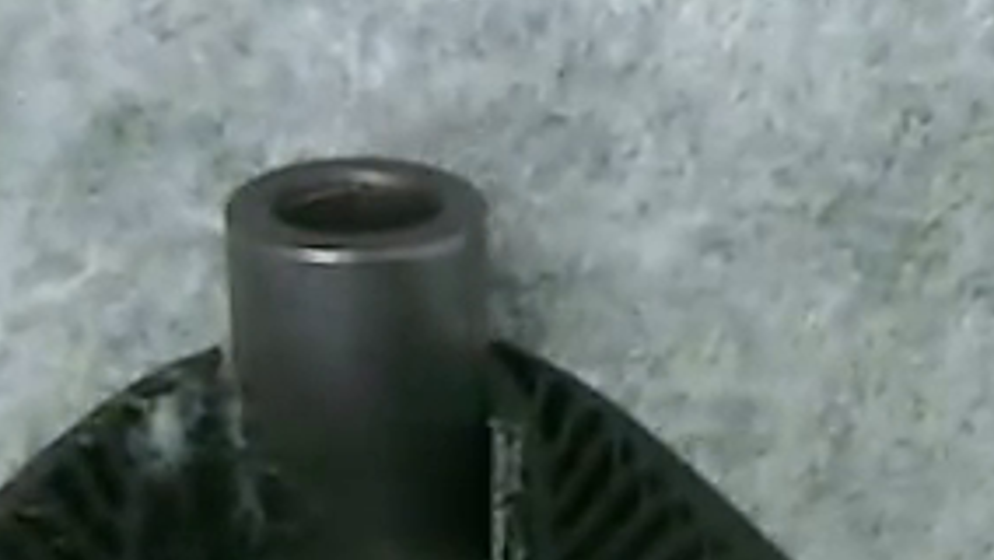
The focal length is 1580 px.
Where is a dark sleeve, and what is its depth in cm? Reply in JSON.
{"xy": [358, 379], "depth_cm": 10.8}
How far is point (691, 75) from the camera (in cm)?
13.0
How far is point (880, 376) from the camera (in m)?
0.135
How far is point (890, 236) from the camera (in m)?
0.134
